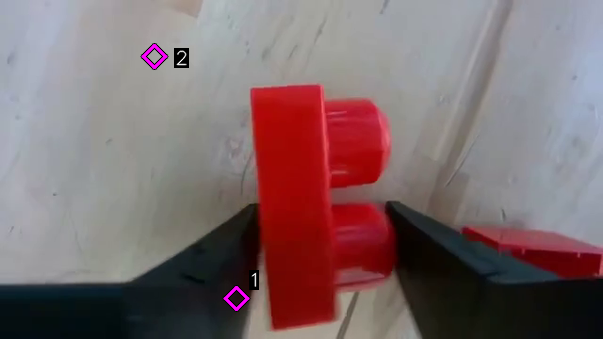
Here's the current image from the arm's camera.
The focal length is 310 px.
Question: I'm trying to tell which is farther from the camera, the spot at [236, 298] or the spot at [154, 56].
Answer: The spot at [154, 56].

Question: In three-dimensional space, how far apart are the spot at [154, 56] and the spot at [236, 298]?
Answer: 3.2 inches.

